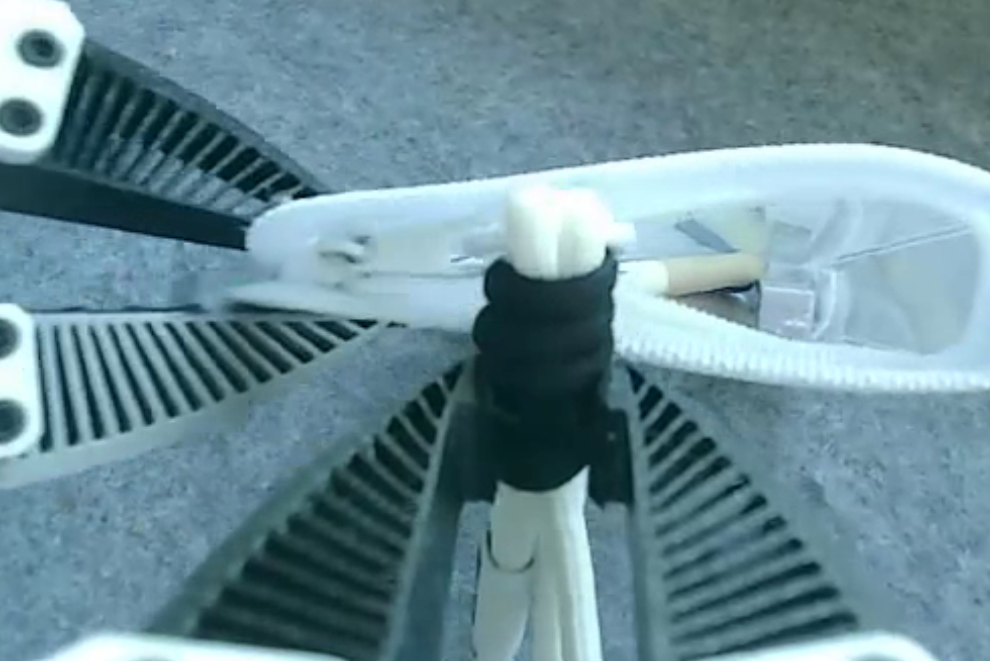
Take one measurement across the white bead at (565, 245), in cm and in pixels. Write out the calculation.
Actual span ≈ 1.0 cm
Endpoints: (564, 277), (568, 190)
Span in pixels = sqrt((568 - 564)^2 + (277 - 190)^2) = 87 px
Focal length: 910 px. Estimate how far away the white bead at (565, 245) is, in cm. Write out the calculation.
Distance = focal length * actual span / span in pixels = 910 * 1.0 / 87 = 10.5 cm
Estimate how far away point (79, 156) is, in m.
0.140
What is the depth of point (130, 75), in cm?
14.7
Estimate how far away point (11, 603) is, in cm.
26.1
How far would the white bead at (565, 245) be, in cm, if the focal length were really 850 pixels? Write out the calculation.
Distance = focal length * actual span / span in pixels = 850 * 1.0 / 87 = 9.8 cm
